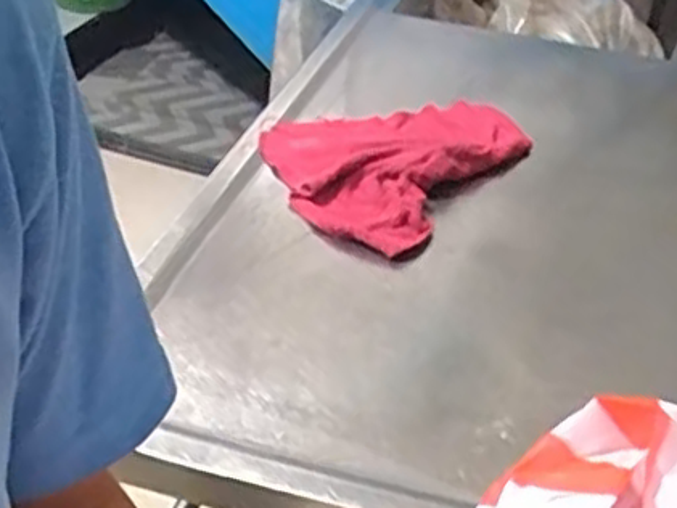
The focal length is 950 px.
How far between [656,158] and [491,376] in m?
0.46

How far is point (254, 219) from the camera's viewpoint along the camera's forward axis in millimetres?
918

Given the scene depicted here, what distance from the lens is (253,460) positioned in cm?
65.1

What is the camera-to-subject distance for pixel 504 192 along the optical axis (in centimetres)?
100.6

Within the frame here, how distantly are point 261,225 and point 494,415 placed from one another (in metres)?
0.32

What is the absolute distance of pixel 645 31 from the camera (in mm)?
1512

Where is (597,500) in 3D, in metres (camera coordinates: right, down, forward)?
(0.106, 0.101, 0.387)

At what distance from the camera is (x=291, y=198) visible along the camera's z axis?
93.5cm

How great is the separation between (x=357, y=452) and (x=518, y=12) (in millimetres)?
1093

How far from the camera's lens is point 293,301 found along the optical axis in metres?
0.81

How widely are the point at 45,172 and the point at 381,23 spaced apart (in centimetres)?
106.5

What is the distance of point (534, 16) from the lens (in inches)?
63.05

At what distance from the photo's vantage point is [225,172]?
97.9cm

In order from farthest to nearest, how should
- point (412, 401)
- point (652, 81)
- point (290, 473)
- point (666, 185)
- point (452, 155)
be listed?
point (652, 81) > point (666, 185) > point (452, 155) > point (412, 401) > point (290, 473)

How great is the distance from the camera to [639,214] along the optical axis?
101.1 centimetres

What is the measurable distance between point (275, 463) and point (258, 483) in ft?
0.06

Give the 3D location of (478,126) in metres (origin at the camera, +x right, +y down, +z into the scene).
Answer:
(0.157, -0.143, 1.058)

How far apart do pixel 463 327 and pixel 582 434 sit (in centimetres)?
37.7

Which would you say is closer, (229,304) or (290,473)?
(290,473)

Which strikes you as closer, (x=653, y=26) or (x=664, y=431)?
(x=664, y=431)

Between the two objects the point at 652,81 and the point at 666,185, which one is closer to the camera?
the point at 666,185

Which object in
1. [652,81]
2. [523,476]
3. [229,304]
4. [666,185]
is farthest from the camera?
[652,81]

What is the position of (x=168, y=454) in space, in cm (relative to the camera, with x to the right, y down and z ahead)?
(-11.6, 13.7, 65.0)
